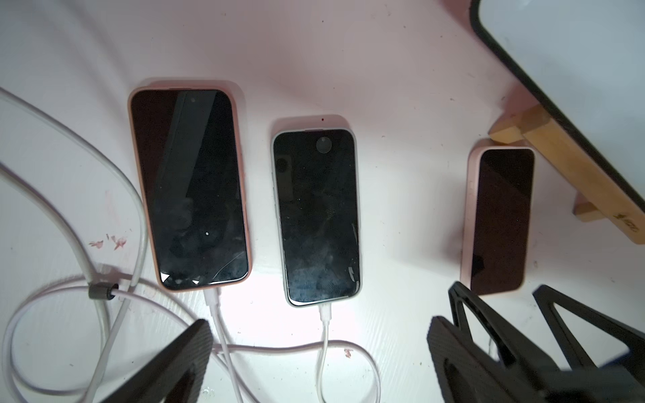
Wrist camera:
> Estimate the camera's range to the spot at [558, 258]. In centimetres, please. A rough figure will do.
28cm.
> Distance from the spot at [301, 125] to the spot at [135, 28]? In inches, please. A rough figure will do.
5in.
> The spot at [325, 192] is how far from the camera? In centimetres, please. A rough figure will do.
20cm.
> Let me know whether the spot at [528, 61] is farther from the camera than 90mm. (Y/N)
Y.
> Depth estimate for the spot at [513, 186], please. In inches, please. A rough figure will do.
9in.
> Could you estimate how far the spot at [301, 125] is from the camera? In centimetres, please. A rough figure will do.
20cm.
